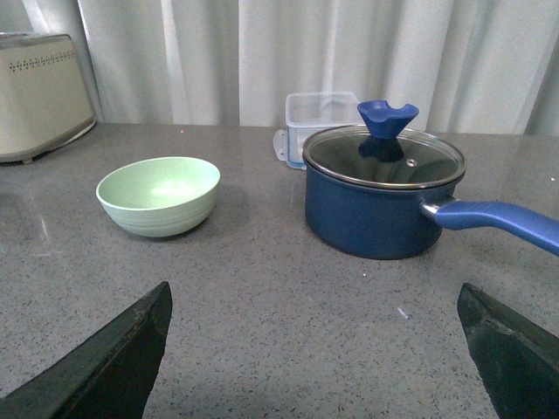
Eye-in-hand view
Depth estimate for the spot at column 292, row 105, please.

About 69.9 cm

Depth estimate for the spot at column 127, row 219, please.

About 34.2 cm

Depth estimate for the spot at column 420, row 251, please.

About 35.1 cm

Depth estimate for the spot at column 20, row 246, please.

About 37.3 cm

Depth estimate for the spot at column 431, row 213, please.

About 30.3 cm

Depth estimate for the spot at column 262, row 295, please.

About 30.6 cm

